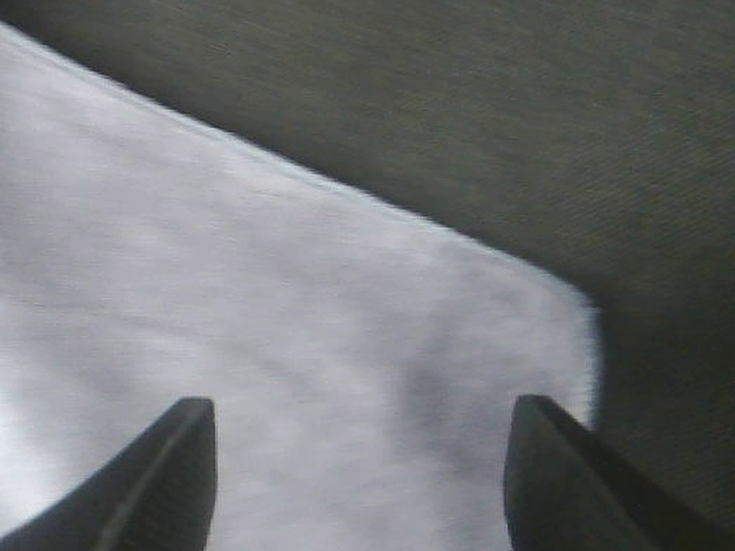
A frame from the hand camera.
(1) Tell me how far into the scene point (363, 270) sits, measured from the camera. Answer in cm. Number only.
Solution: 21.0
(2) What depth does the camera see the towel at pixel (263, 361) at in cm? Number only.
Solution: 21.1
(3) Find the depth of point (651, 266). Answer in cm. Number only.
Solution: 20.3
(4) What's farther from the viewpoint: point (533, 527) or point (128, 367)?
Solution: point (128, 367)
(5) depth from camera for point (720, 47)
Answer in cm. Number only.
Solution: 20.6
